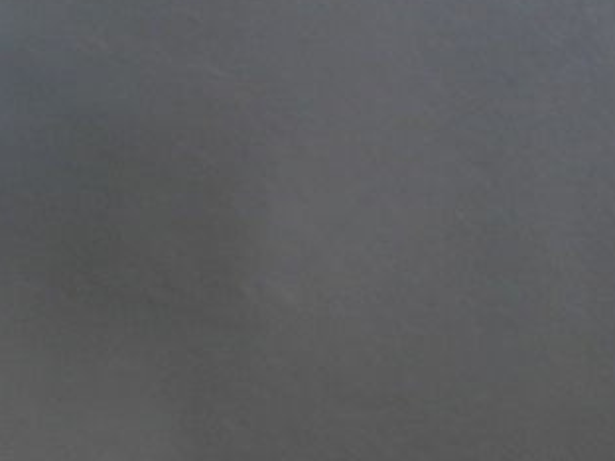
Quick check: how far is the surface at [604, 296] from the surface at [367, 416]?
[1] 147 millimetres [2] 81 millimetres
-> [2] 81 millimetres
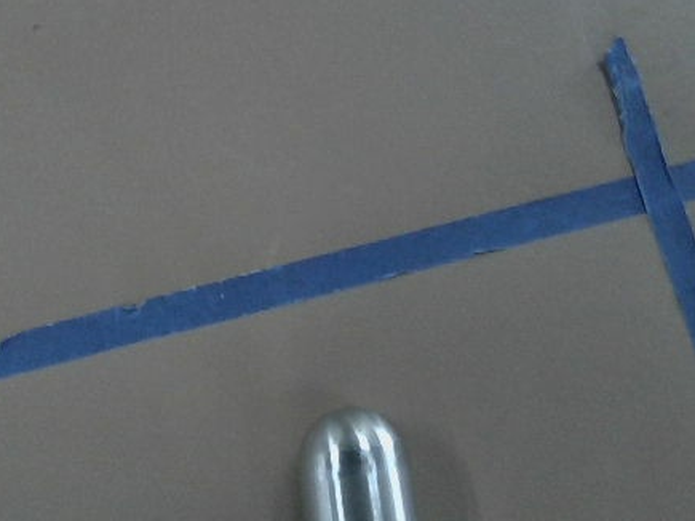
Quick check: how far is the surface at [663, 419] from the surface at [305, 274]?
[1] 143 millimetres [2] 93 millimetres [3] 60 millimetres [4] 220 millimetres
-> [2] 93 millimetres
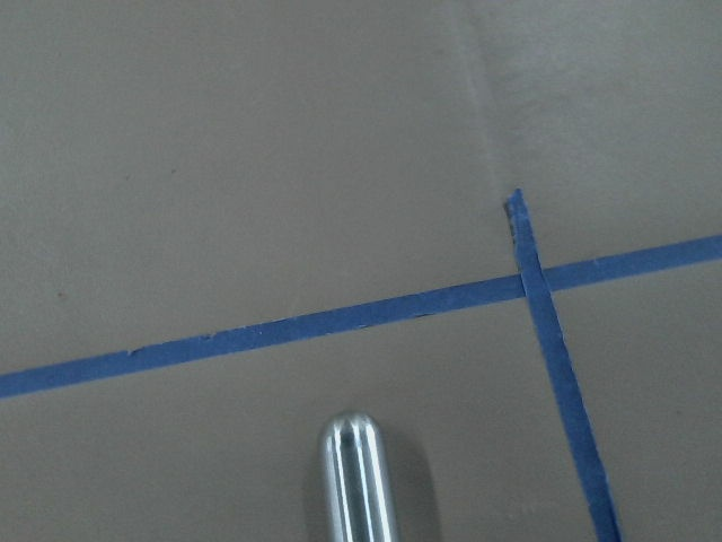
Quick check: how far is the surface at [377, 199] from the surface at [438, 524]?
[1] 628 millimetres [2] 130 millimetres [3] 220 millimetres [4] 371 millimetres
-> [2] 130 millimetres
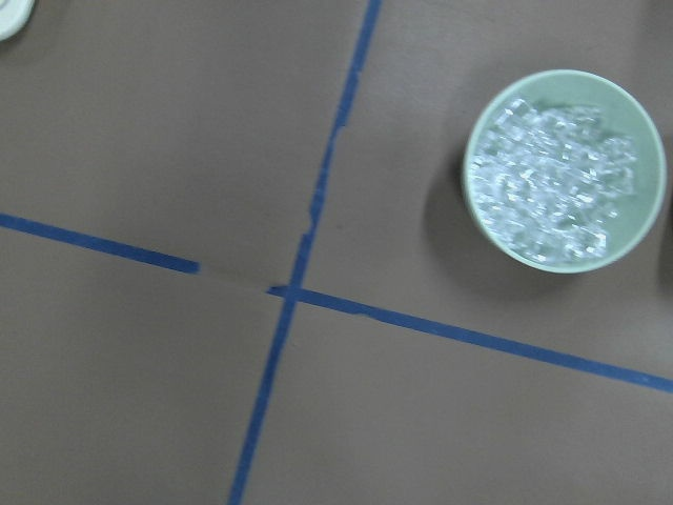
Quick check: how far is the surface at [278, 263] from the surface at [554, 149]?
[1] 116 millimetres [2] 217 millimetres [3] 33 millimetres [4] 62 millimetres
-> [2] 217 millimetres
